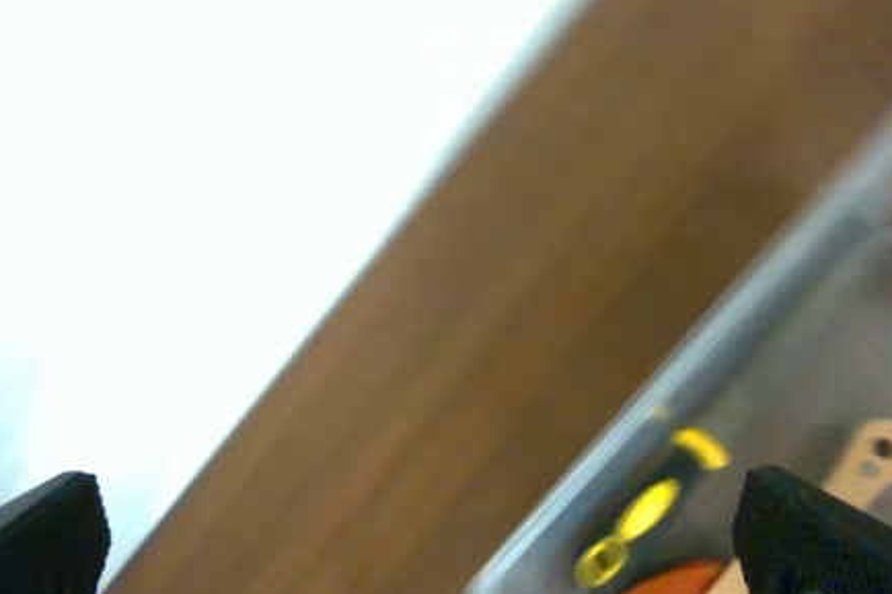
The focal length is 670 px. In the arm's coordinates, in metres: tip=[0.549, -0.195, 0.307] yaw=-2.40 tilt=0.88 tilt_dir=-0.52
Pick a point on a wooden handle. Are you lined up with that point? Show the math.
Wooden handle: pixel (882, 453)
Where the gripper would land if it went straight down: (616, 524)
Error right in the image ≈ 0.133 m
Error up in the image ≈ 0.033 m
Image right, in the arm's axes = (cos(yaw), sin(yaw)) = (cos(-2.40), sin(-2.40)) = (-0.737, -0.675)
Image up, in the arm's axes = (-sin(yaw), cos(yaw)) = (0.675, -0.737)
Move = error right * image right + error up * image up = 0.133 * (-0.737, -0.675) + 0.033 * (0.675, -0.737) = (-0.076, -0.114) m
New position = tip + move = (0.549, -0.195) + (-0.076, -0.114) = (0.473, -0.309) m
Distance to move = sqrt((-0.076)^2 + (-0.114)^2) = 0.137 m
Lined up (within 0.02 m)? 0.137 >= 0.02, so no
